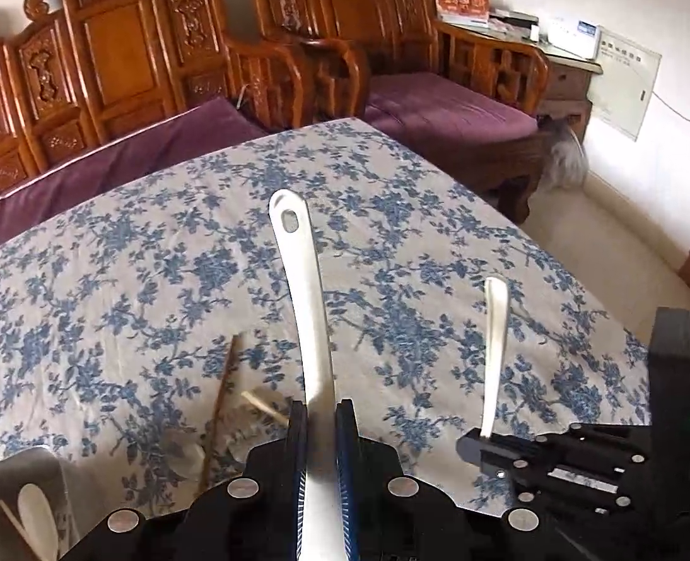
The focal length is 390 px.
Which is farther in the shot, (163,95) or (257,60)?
(163,95)

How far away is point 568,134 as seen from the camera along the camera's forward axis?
1390mm

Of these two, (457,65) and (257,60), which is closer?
(257,60)

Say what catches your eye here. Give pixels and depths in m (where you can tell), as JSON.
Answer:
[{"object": "flowered table", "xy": [84, 291], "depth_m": 0.380}, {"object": "white rice paddle", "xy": [308, 366]}]

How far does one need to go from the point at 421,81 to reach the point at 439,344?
1.183m

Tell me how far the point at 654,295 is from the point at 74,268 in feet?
5.538

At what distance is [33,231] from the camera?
0.472 metres

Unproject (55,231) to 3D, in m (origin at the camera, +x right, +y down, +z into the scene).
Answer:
(-0.440, -0.087, 0.471)

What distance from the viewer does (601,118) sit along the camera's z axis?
1.329 m

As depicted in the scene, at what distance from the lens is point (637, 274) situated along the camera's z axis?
47.17 inches

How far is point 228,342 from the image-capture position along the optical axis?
13.18 inches

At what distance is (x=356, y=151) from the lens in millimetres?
595

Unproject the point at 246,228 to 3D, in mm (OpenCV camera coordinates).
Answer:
(-117, -64, 452)

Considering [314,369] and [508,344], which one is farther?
[508,344]

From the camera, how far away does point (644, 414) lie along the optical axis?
27.6cm

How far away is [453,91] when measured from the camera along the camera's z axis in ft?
3.720

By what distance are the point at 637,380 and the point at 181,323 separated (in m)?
0.464

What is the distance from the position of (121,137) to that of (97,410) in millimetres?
996
